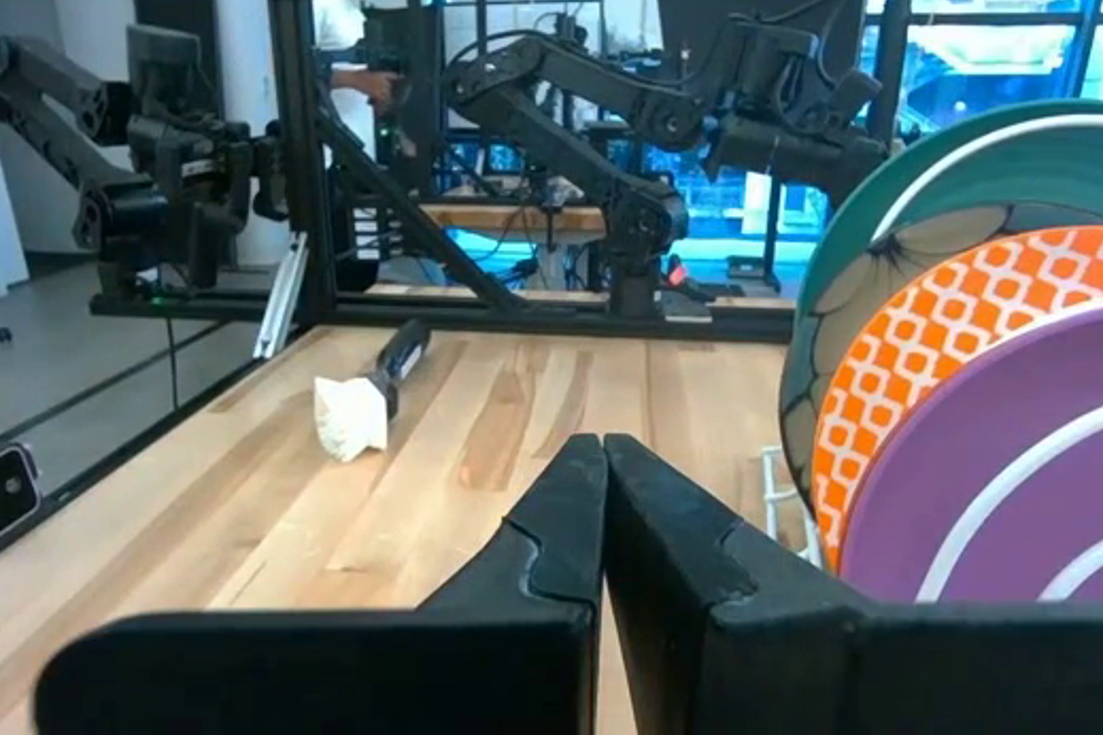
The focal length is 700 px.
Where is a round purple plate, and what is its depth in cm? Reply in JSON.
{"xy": [976, 451], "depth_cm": 23.4}
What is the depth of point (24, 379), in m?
3.018
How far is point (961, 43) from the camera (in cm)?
414.0
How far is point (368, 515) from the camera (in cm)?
43.1
